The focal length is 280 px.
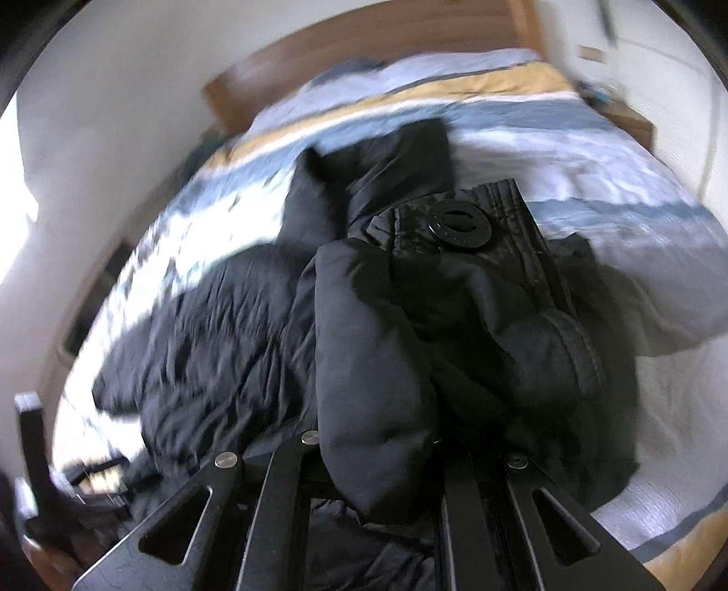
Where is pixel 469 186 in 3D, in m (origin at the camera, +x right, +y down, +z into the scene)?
(0.159, -0.197, 0.396)

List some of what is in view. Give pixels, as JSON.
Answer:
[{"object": "sleeve", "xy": [437, 328]}]

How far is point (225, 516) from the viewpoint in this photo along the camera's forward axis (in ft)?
0.154

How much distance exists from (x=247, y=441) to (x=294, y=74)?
163.5 centimetres

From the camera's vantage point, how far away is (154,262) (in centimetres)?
67.3

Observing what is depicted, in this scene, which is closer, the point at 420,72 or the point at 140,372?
the point at 140,372

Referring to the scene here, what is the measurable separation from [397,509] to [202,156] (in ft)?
6.105

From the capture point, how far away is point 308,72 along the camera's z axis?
1050 mm

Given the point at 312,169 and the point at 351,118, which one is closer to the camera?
the point at 312,169

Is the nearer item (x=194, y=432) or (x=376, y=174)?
(x=194, y=432)

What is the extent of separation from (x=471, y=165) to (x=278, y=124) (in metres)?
1.032

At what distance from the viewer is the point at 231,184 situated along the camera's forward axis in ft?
2.640

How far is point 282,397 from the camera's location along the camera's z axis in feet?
0.858

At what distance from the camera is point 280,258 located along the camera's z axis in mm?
355

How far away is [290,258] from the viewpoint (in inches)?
13.82

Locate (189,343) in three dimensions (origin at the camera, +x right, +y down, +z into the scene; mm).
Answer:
(-247, 46, 325)

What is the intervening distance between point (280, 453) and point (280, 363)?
0.739 ft

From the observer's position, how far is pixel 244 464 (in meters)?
0.069
